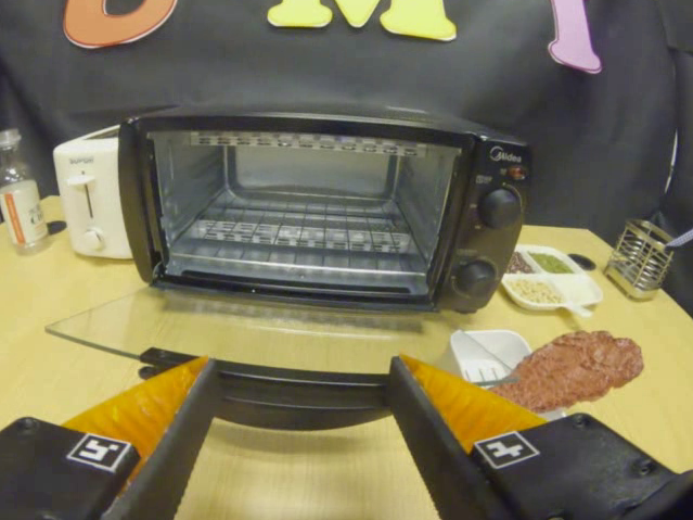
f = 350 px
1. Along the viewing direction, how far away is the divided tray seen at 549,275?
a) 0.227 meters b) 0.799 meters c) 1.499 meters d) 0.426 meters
d
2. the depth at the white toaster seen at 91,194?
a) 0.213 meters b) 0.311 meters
b
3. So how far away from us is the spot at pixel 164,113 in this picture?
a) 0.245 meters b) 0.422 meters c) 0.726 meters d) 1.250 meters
a
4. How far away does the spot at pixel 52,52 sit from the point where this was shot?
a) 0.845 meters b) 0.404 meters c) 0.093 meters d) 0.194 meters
b
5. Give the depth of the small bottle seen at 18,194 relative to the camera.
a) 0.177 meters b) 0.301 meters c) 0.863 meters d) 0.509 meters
b
